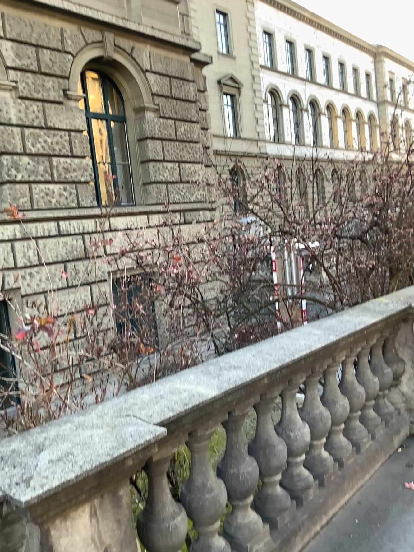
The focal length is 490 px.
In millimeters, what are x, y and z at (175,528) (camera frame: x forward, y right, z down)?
(1940, -121, 976)

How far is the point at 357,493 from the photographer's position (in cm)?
309

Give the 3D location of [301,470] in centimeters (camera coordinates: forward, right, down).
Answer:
(280, 53, 109)

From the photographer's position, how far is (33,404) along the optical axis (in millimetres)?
1728

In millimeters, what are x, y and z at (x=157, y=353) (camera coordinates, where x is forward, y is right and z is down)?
(2501, -252, 391)

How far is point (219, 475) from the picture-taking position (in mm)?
2263

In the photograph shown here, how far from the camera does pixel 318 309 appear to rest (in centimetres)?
451

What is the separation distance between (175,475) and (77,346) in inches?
31.3

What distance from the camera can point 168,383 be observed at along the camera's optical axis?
2050 millimetres

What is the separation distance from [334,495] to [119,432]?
183 centimetres

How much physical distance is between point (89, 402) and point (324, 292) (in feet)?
9.84

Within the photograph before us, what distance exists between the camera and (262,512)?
2.46 m

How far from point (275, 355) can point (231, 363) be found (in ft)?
0.81

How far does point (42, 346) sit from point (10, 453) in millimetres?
523

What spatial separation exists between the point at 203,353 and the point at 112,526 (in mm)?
1314

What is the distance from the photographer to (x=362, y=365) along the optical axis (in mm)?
3374

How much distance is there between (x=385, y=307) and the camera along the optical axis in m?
3.45

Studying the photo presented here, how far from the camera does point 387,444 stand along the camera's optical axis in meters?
3.62
